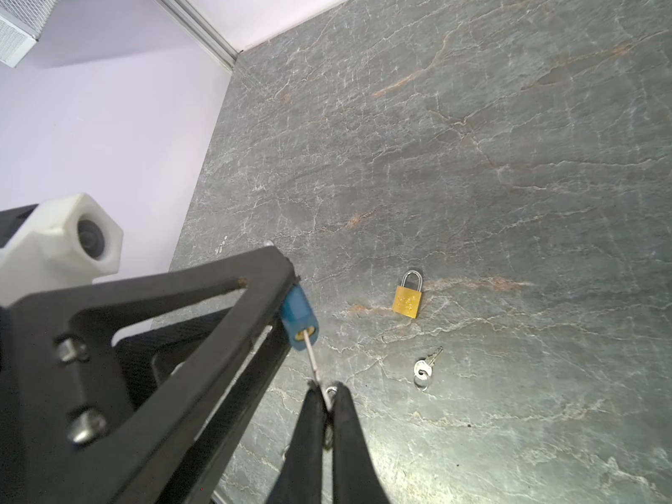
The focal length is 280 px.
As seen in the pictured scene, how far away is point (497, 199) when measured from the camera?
267 mm

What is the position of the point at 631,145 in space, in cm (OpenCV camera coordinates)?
(22.8, -7.8, 22.5)

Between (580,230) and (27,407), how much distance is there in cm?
31.5

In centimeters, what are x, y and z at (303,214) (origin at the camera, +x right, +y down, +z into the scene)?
(-4.6, -5.0, 39.7)

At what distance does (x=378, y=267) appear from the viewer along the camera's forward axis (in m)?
0.314

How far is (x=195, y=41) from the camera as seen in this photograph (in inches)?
24.16

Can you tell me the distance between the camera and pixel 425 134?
0.324 meters

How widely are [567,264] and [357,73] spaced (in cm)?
34.5

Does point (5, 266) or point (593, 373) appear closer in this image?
point (5, 266)

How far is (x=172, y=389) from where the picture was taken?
2.83 inches

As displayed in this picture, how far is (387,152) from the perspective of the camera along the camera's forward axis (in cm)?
34.5

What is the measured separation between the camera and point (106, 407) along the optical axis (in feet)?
0.232

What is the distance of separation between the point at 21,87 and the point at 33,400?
60.8cm

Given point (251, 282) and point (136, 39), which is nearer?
point (251, 282)

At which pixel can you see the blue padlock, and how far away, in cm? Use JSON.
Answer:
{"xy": [298, 315], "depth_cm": 9.6}

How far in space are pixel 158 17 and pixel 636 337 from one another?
0.841 m

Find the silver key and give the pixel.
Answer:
(312, 355)

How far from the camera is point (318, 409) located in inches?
3.22

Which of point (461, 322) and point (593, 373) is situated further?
point (461, 322)
